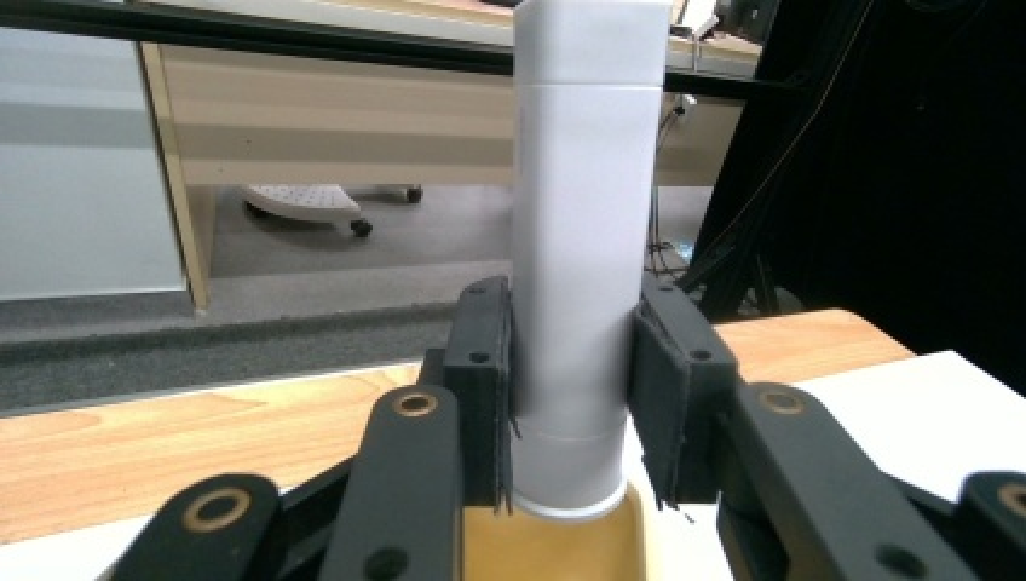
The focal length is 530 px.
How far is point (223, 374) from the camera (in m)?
1.110
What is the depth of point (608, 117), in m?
0.080
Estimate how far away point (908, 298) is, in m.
1.230
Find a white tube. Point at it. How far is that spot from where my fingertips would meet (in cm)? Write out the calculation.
Where the fingertips would meet: pixel (558, 325), depth: about 11.4 cm
White tube: pixel (589, 42), depth: about 7.6 cm
Forward = object depth - fingertip depth = 7.6 - 11.4 = -3.8 cm
Right of the fingertips: about 0.1 cm
Down from the fingertips: about -4.4 cm
Distance = sqrt(forward^2 + right^2 + down^2) = sqrt((-3.8)^2 + 0.1^2 + (-4.4)^2) = 5.8 cm
